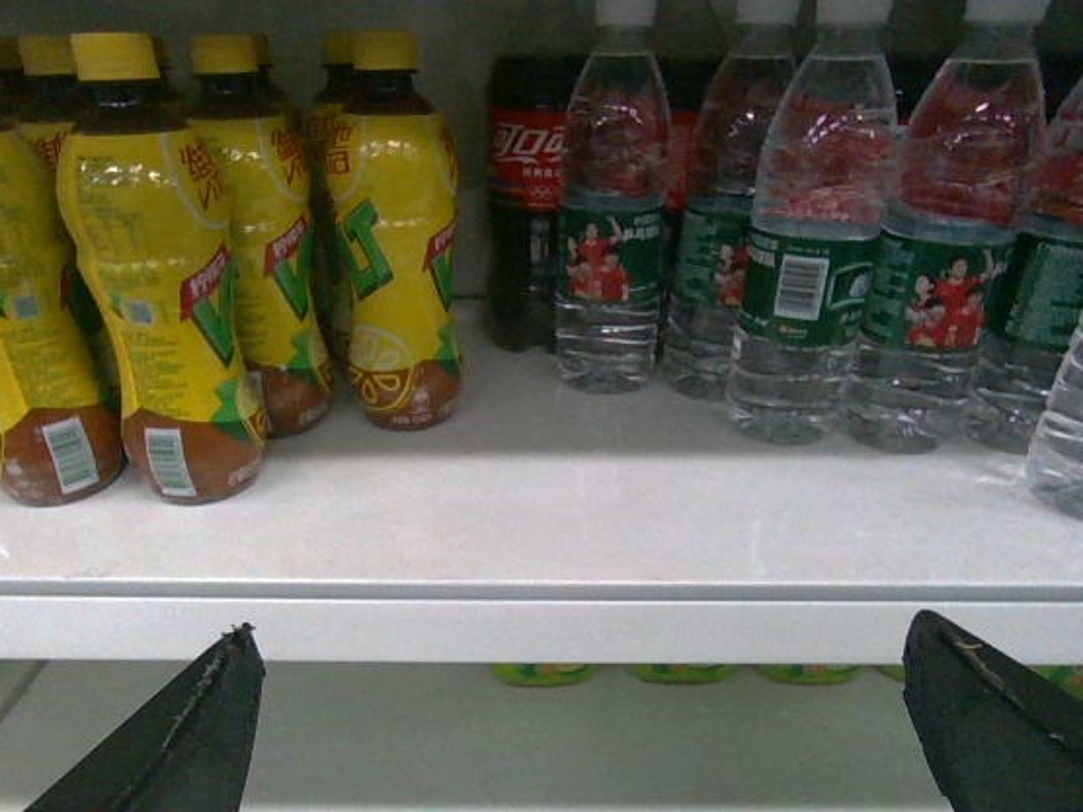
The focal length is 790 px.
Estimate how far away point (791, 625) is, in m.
0.334
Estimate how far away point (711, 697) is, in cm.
60.6
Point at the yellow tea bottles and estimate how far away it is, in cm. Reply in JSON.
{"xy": [160, 293], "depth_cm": 32.7}
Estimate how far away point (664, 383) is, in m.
0.514
